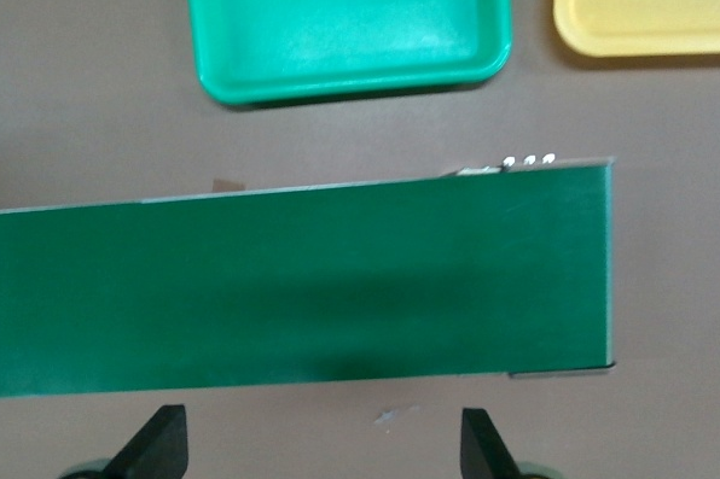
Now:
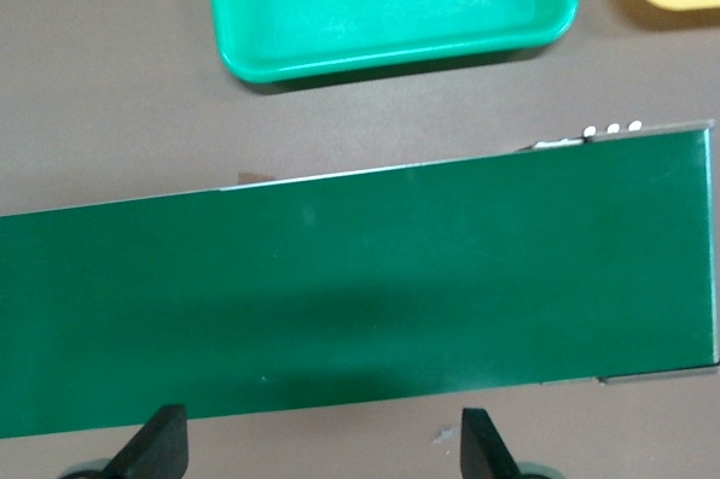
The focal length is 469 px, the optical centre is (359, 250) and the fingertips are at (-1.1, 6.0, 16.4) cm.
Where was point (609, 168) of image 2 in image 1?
[523, 194]
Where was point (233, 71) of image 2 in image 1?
[209, 92]
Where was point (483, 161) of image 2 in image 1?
[414, 183]
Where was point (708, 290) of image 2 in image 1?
[604, 302]
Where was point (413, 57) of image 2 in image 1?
[368, 86]
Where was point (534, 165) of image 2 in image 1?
[459, 189]
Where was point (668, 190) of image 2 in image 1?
[573, 216]
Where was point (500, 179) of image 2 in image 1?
[429, 199]
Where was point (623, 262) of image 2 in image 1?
[532, 275]
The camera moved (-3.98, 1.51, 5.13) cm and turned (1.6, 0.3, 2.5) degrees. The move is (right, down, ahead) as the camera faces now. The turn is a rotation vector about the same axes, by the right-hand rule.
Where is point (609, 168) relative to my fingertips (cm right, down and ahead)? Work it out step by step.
Same point in image 1: (523, 194)
Lens distortion: small
Without the rotation = (523, 194) rotated by (-1.6, -0.3, -2.5) degrees = (517, 200)
Shift in x = 517 - 609 = -92 px
Pixels from centre = 517 - 359 = 158 px
Depth = (focal length × move right - pixels from centre × move ahead) / shift = (469 × (-3.98) - 158 × 5.13) / (-92) = (-1866.62 - 810.54) / (-92) = -2677.16 / (-92) = 29.1 cm
Right of the camera ≈ 15.7 cm
Down from the camera ≈ -5.2 cm
From the fingertips = (right, down, depth) - fingertips = (15.7, -5.2, 29.1) - (-1.1, 6.0, 16.4) = (16.8, -11.2, 12.7) cm
Between the fingers? no
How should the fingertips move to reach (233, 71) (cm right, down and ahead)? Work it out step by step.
Same point in image 1: (209, 92)
Lens distortion: small
Without the rotation = (209, 92) rotated by (-1.6, -0.3, -2.5) degrees = (201, 113)
Shift in y = 113 - 71 = 42 px
Pixels from centre = 113 - 250 = -137 px
Depth = (focal length × move down - pixels from centre × move ahead) / shift = (469 × 1.51 - (-137) × 5.13) / 42 = (708.19 - (-702.81)) / 42 = 1411 / 42 = 33.6 cm
Right of the camera = (x - centre x) × depth / focal length = (233 - 359) × 33.6 / 469 = -9.0 cm
Down from the camera = (y - centre y) × depth / focal length = (71 - 250) × 33.6 / 469 = -12.8 cm
From the fingertips = (right, down, depth) - fingertips = (-9.0, -12.8, 33.6) - (-1.1, 6.0, 16.4) = (-7.9, -18.8, 17.2) cm
Between the fingers? no
